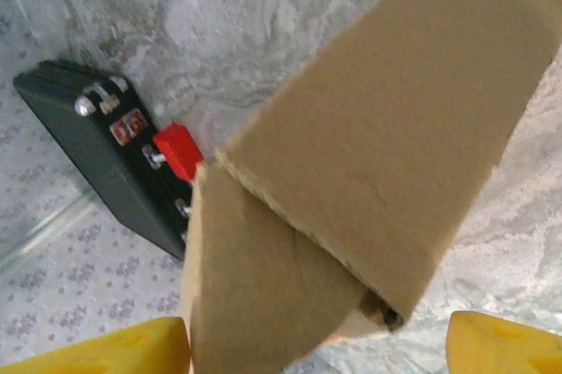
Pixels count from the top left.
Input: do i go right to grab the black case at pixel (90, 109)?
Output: No
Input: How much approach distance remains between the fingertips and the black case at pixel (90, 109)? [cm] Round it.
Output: 38 centimeters forward.
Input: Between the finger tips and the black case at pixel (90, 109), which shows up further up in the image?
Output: The black case at pixel (90, 109).
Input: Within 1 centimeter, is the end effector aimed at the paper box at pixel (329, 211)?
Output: No
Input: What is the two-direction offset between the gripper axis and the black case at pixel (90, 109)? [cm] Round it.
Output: 24 centimeters left; 6 centimeters down.
